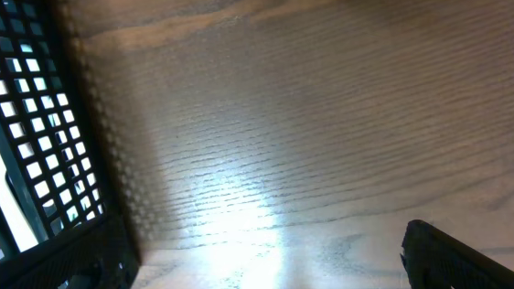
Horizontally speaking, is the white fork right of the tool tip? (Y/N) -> N
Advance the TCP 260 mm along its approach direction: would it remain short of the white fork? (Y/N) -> N
